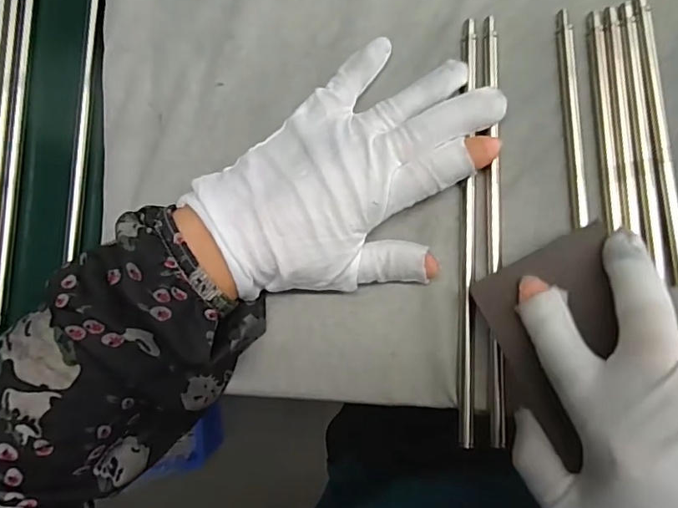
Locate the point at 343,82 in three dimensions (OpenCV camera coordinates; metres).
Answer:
(0.003, -0.093, 0.277)

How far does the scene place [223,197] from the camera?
24.8cm

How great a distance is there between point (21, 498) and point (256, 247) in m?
0.145

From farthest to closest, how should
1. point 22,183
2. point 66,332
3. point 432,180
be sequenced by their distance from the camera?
1. point 22,183
2. point 432,180
3. point 66,332

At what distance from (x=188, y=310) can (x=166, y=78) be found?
152 mm

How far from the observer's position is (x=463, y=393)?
0.265 m

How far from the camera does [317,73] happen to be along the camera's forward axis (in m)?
0.297

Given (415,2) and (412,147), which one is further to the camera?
(415,2)

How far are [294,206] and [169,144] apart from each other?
104mm

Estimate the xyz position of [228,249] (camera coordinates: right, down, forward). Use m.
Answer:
(-0.052, -0.002, 0.241)

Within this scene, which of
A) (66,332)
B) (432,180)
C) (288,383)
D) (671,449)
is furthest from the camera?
(288,383)

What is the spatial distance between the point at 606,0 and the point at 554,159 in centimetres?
9.0

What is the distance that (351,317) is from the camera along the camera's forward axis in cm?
28.2

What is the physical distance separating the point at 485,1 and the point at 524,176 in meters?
0.100

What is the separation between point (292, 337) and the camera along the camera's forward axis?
28.6 cm

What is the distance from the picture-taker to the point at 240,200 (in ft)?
0.812

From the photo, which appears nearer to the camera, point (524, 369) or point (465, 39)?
point (524, 369)

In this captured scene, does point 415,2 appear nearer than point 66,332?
No

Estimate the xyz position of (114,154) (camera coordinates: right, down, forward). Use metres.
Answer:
(-0.133, -0.059, 0.307)

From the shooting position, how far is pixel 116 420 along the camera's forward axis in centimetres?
24.7

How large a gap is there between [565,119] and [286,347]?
194mm

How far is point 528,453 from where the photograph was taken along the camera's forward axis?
0.727 ft

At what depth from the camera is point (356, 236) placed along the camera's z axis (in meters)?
0.256
